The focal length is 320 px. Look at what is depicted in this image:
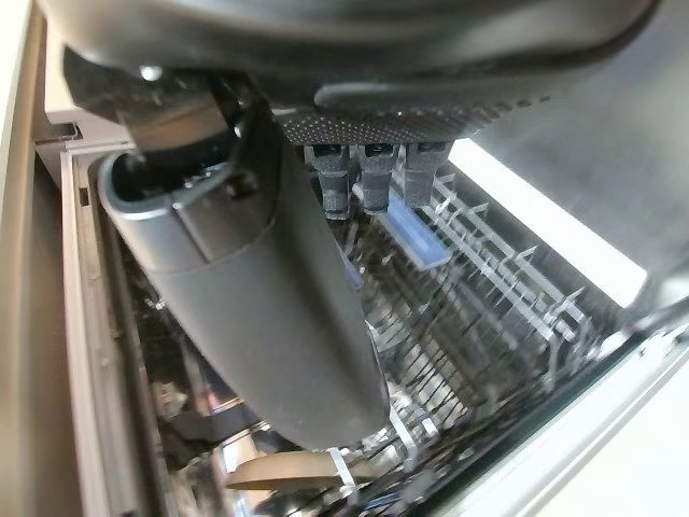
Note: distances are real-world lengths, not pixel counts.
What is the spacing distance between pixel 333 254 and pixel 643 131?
19.1cm

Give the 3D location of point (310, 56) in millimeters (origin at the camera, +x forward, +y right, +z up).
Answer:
(47, -5, 30)

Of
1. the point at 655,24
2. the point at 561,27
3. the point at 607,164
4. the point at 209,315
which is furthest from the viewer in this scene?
the point at 607,164

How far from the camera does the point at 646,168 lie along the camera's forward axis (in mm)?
180

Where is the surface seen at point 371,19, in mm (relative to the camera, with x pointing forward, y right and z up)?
(42, 4, 32)

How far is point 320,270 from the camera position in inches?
2.90

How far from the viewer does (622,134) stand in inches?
6.90

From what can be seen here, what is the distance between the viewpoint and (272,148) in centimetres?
5.8

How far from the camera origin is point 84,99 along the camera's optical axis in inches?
1.96

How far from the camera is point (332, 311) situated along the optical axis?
79mm

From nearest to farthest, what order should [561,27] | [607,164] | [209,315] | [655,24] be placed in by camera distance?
[561,27]
[209,315]
[655,24]
[607,164]

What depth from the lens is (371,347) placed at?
0.104m

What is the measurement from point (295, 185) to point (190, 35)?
2.8 cm

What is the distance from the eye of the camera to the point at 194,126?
0.052 meters

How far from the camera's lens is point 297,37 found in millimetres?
44

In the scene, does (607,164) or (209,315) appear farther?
(607,164)

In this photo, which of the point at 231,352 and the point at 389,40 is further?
the point at 231,352

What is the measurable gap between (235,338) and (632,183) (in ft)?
0.774

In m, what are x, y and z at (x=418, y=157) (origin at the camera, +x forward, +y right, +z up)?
(0.125, 0.028, 0.042)

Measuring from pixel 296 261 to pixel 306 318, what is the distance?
0.58 inches

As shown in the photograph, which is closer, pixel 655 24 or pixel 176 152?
pixel 176 152

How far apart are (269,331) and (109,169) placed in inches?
1.60

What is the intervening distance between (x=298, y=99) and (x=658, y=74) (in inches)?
7.25
